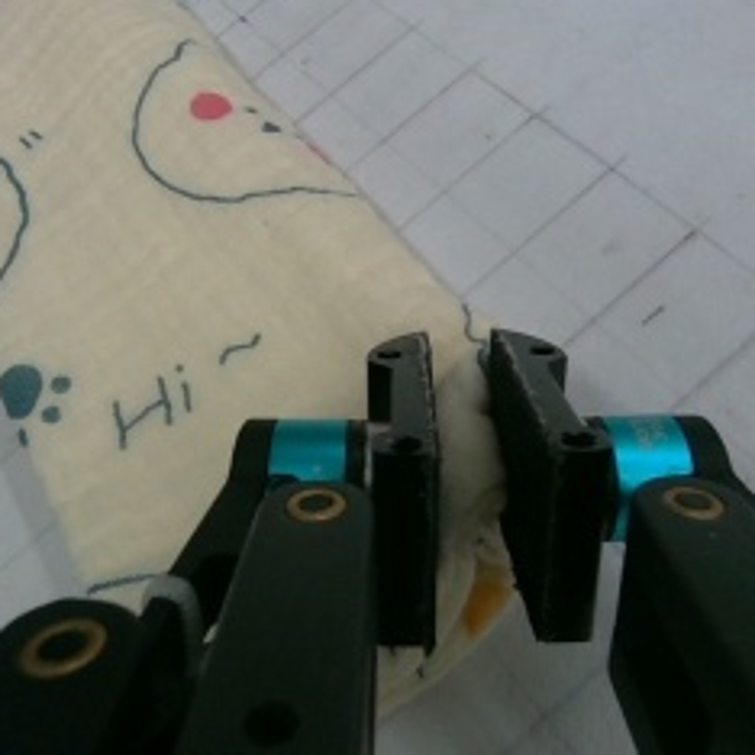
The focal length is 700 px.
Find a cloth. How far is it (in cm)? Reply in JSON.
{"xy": [185, 279], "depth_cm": 12.2}
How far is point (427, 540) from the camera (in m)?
0.07
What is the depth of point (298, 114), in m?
0.15
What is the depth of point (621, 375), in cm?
11.4
